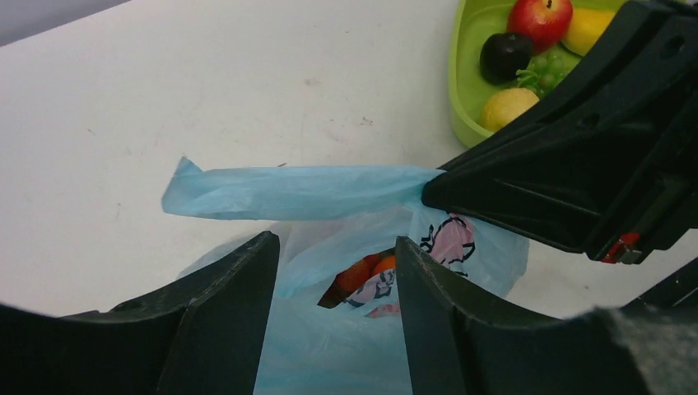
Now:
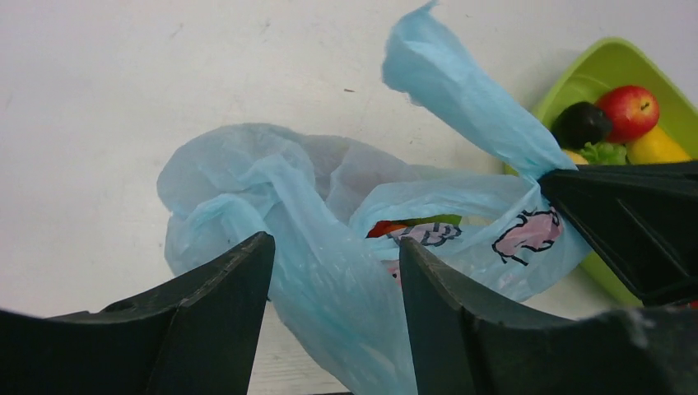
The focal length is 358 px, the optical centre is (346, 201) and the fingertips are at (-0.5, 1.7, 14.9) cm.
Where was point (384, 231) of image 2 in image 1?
[339, 299]
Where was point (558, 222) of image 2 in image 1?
[464, 223]
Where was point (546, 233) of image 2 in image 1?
[459, 240]
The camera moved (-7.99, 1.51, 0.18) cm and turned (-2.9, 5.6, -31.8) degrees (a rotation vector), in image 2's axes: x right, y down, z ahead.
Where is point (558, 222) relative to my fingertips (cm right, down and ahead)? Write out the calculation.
Same point in image 1: (464, 223)
Lens distortion: small
With the camera's turn undone = (464, 223) rotated by (2.9, -5.6, 31.8) degrees = (404, 253)
Disparity in x = 404 − 558 = -154 px
Pixels from centre = 404 − 346 = 58 px
Depth = (focal length × move right − pixels from centre × move ahead) ÷ disparity = (358 × (-7.99) − 58 × 0.18) ÷ (-154) = (-2860.42 − 10.44) ÷ (-154) = -2870.86 ÷ (-154) = 18.6 cm
Right of the camera = (x − centre x) × depth ÷ focal length = (558 − 346) × 18.6 ÷ 358 = 11.0 cm
Down from the camera = (y − centre y) × depth ÷ focal length = (222 − 201) × 18.6 ÷ 358 = 1.1 cm
Offset = (right, down, depth) − fingertips = (11.0, 1.1, 18.6) − (-0.5, 1.7, 14.9) = (11.5, -0.6, 3.7) cm
Is that point where the fingertips would close? no
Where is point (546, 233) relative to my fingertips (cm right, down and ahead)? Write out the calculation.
Same point in image 1: (459, 240)
Lens distortion: small
With the camera's turn undone = (459, 240) rotated by (2.9, -5.6, 31.8) degrees = (391, 265)
Disparity in x = 391 − 546 = -155 px
Pixels from centre = 391 − 346 = 45 px
Depth = (focal length × move right − pixels from centre × move ahead) ÷ disparity = (358 × (-7.99) − 45 × 0.18) ÷ (-155) = (-2860.42 − 8.1) ÷ (-155) = -2868.52 ÷ (-155) = 18.5 cm
Right of the camera = (x − centre x) × depth ÷ focal length = (546 − 346) × 18.5 ÷ 358 = 10.3 cm
Down from the camera = (y − centre y) × depth ÷ focal length = (233 − 201) × 18.5 ÷ 358 = 1.7 cm
Offset = (right, down, depth) − fingertips = (10.3, 1.7, 18.5) − (-0.5, 1.7, 14.9) = (10.8, 0.0, 3.6) cm
Is that point where the fingertips would close? no
